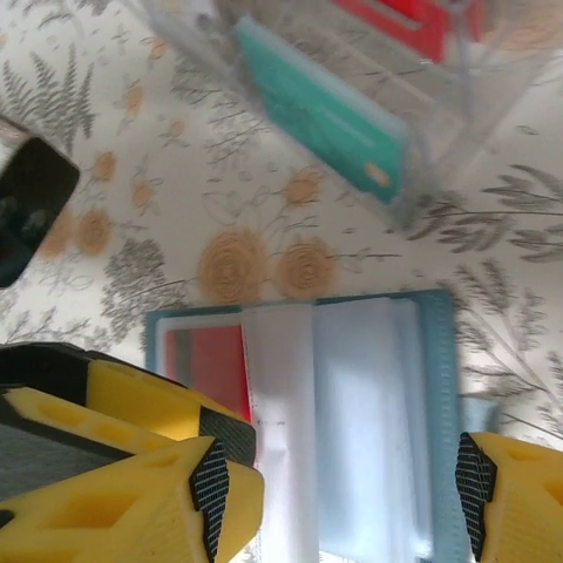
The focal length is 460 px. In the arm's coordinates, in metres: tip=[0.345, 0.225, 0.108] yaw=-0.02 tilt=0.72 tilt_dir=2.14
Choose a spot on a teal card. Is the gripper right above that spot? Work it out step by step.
Teal card: at (323, 116)
Spot straight below the gripper: (439, 406)
Gap right in the picture ≈ -0.029 m
Gap up in the picture ≈ 0.105 m
Picture right, in the arm's axes = (cos(yaw), sin(yaw)) = (cos(-0.02), sin(-0.02)) = (1.000, -0.020)
Picture up, in the arm's axes = (-sin(yaw), cos(yaw)) = (0.020, 1.000)
Move = gap right * picture right + gap up * picture up = -0.029 * (1.000, -0.020) + 0.105 * (0.020, 1.000) = (-0.027, 0.106) m
Target = tip + move = (0.345, 0.225) + (-0.027, 0.106) = (0.318, 0.331) m
Distance to move = sqrt((-0.027)^2 + 0.106^2) = 0.109 m
Lined up (within 0.02 m)? 0.109 >= 0.02, so no
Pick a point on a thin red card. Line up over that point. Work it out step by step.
Thin red card: at (210, 364)
Spot straight below the gripper: (439, 406)
Gap right in the picture ≈ -0.103 m
Gap up in the picture ≈ 0.015 m
Picture right, in the arm's axes = (cos(yaw), sin(yaw)) = (cos(-0.02), sin(-0.02)) = (1.000, -0.020)
Picture up, in the arm's axes = (-sin(yaw), cos(yaw)) = (0.020, 1.000)
Move = gap right * picture right + gap up * picture up = -0.103 * (1.000, -0.020) + 0.015 * (0.020, 1.000) = (-0.103, 0.017) m
Target = tip + move = (0.345, 0.225) + (-0.103, 0.017) = (0.242, 0.242) m
Distance to move = sqrt((-0.103)^2 + 0.017^2) = 0.104 m
Lined up before moving (within 0.02 m)? 0.104 >= 0.02, so no
